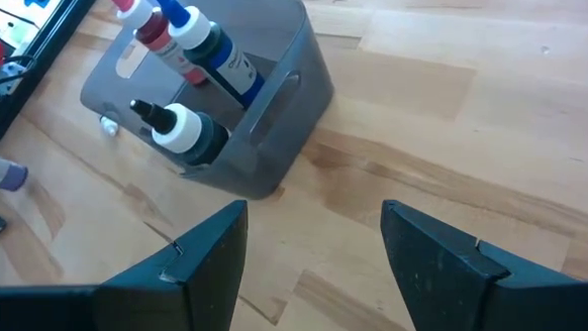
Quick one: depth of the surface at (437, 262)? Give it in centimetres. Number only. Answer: 7.6
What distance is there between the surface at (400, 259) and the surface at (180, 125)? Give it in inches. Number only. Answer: 5.7
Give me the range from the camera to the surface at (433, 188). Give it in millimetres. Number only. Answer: 212
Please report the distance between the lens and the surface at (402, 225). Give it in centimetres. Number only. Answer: 9.2
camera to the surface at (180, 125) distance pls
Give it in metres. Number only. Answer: 0.190
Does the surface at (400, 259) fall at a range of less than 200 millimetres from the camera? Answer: Yes
